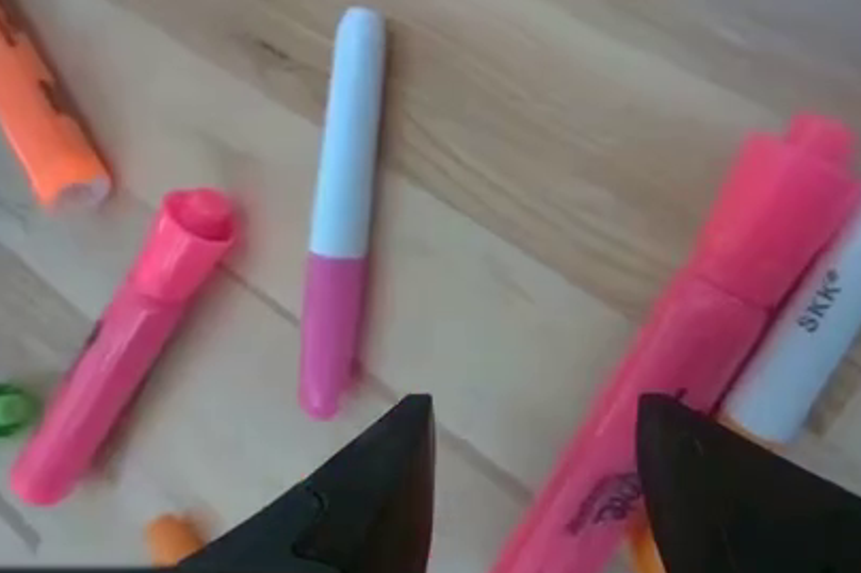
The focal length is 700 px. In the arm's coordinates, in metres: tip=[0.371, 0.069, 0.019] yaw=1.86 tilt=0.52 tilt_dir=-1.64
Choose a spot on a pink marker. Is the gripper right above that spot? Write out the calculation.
Pink marker: at (680, 380)
Going straight down, the gripper lands at: (596, 368)
Error right in the picture ≈ 0.018 m
Error up in the picture ≈ 0.004 m
Picture right, in the arm's axes = (cos(yaw), sin(yaw)) = (cos(1.86), sin(1.86)) = (-0.285, 0.958)
Picture up, in the arm's axes = (-sin(yaw), cos(yaw)) = (-0.958, -0.285)
Move = error right × picture right + error up × picture up = 0.018 × (-0.285, 0.958) + 0.004 × (-0.958, -0.285) = (-0.009, 0.016) m
New position = tip + move = (0.371, 0.069) + (-0.009, 0.016) = (0.362, 0.085) m
Length of the move = √((-0.009)² + 0.016²) = 0.018 m
Lined up (within 0.02 m)? 0.018 < 0.02, so yes
